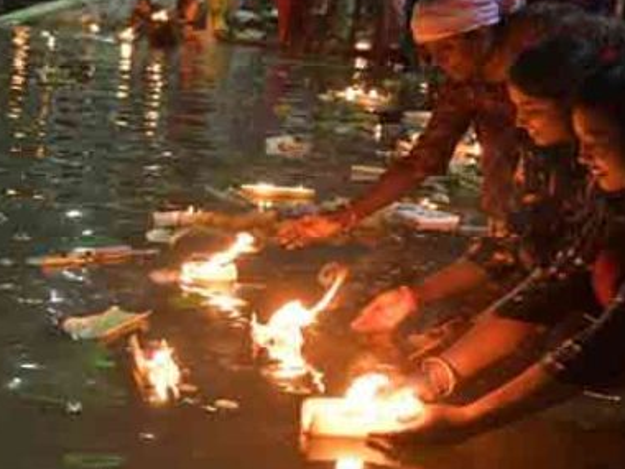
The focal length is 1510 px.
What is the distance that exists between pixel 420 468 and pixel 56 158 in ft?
18.7

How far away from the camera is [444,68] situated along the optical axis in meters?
5.58

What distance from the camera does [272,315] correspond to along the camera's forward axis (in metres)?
5.93

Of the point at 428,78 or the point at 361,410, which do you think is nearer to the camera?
the point at 361,410

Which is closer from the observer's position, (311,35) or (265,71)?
(265,71)

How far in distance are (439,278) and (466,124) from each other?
25.0 inches

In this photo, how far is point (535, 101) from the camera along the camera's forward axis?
15.6 feet

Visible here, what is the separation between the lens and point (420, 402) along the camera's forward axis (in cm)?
456

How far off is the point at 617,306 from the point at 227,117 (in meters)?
9.01

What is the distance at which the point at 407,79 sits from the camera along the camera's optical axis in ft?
63.1

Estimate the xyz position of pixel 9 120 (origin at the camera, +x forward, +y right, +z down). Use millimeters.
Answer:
(11276, -2271, -849)

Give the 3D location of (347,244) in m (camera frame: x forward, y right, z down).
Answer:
(7.50, 0.18, 0.05)

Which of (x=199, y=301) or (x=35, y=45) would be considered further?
(x=35, y=45)

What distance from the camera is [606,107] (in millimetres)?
3942

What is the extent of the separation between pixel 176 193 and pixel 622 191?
15.6 feet

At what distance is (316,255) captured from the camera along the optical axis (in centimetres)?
718

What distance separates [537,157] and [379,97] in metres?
10.9

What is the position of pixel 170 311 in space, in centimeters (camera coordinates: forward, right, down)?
(583, -55, 30)

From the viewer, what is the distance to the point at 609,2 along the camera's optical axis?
7.78 meters

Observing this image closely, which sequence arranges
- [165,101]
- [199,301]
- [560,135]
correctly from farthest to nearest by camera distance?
1. [165,101]
2. [199,301]
3. [560,135]

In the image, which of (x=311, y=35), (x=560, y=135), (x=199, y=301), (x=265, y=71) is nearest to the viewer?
(x=560, y=135)

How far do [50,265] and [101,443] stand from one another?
226cm

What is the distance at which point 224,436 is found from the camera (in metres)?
4.37
